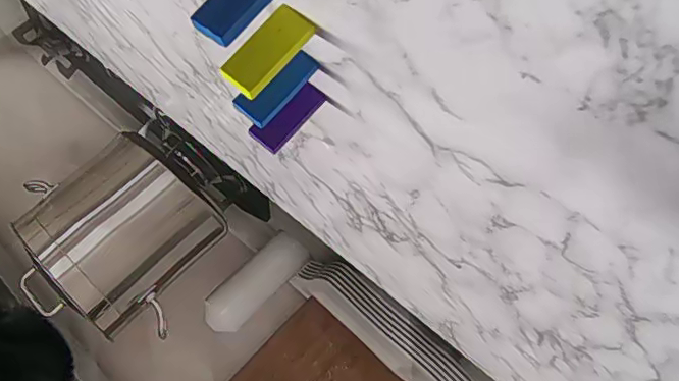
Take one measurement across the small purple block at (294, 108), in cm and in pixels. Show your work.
Actual span ~ 4.3 cm
Edges: (261, 142), (315, 88)
Span in pixels = sqrt((315 - 261)**2 + (142 - 88)**2) = 76 px
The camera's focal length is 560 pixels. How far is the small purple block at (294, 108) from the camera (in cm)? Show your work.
Depth = focal length * actual span / span in pixels = 560 * 4.3 / 76 = 31.7 cm
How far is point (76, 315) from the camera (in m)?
0.788
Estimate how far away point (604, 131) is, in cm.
17.1
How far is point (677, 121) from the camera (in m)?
0.147
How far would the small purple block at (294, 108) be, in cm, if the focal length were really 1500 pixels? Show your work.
Depth = focal length * actual span / span in pixels = 1500 * 4.3 / 76 = 84.9 cm
